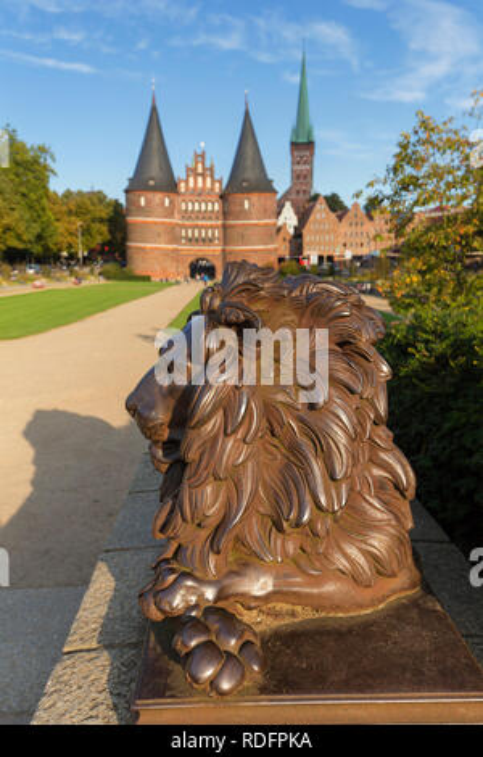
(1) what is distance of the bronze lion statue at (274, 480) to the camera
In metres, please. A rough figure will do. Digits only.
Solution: 1.5
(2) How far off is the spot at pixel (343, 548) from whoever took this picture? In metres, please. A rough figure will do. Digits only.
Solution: 1.5
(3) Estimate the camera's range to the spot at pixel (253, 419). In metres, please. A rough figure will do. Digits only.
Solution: 1.5
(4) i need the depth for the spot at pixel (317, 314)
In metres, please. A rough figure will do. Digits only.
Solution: 1.5
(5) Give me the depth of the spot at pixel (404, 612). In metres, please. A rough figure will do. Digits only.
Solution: 1.5
